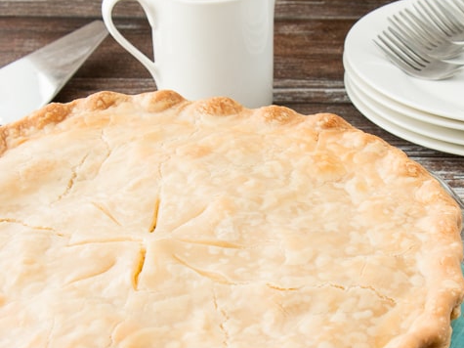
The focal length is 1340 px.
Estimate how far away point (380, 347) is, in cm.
49.4
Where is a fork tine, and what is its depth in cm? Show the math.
Position in the image: (403, 49)
Endpoints: (382, 32), (424, 66)
Apparent size = √((424 - 382)² + (66 - 32)²) = 54 px
Real size ≈ 2.8 cm
Depth = focal length × real size / apparent size = 1340 × 2.8 / 54 = 69.5 cm
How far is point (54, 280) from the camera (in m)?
0.514
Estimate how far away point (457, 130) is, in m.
0.659
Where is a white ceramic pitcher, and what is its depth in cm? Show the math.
Position in the image: (208, 25)
Endpoints: (103, 2), (273, 39)
Apparent size = √((273 - 103)² + (39 - 2)²) = 174 px
Real size ≈ 8.7 cm
Depth = focal length × real size / apparent size = 1340 × 8.7 / 174 = 67.0 cm
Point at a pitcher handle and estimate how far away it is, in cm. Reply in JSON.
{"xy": [113, 29], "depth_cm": 67.6}
